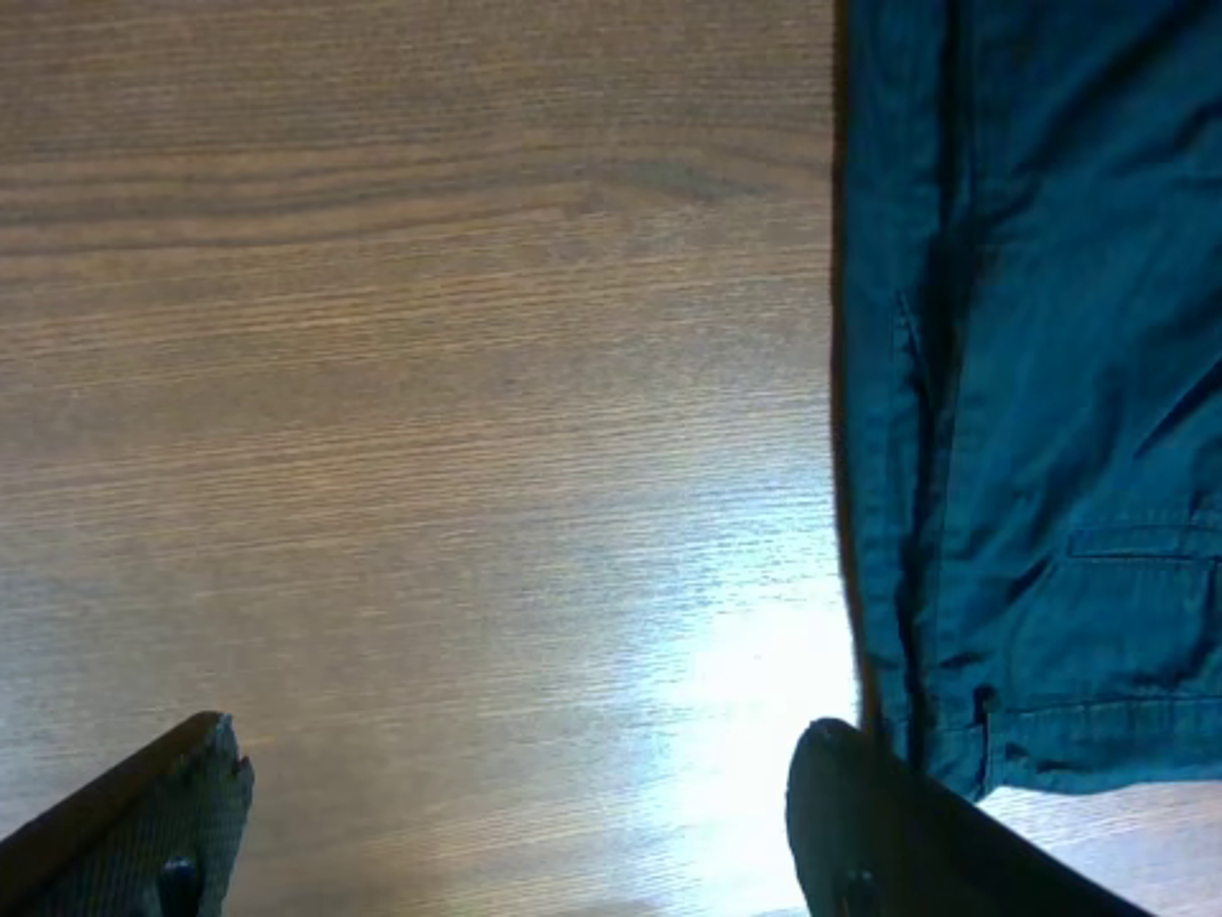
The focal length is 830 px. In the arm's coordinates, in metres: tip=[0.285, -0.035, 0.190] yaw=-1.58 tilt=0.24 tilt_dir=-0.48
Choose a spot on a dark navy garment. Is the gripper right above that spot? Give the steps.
Dark navy garment: pixel (1090, 138)
Spot straight below the gripper: (455, 435)
Offset right in the picture ≈ 0.209 m
Offset up in the picture ≈ 0.100 m
Picture right, in the arm's axes = (cos(yaw), sin(yaw)) = (cos(-1.58), sin(-1.58)) = (-0.009, -1.000)
Picture up, in the arm's axes = (-sin(yaw), cos(yaw)) = (1.000, -0.009)
Move = offset right × picture right + offset up × picture up = 0.209 × (-0.009, -1.000) + 0.100 × (1.000, -0.009) = (0.098, -0.210) m
New position = tip + move = (0.285, -0.035) + (0.098, -0.210) = (0.383, -0.245) m
Distance to move = √(0.098² + (-0.210)²) = 0.232 m
Lined up (within 0.02 m)? 0.232 ≥ 0.02, so no
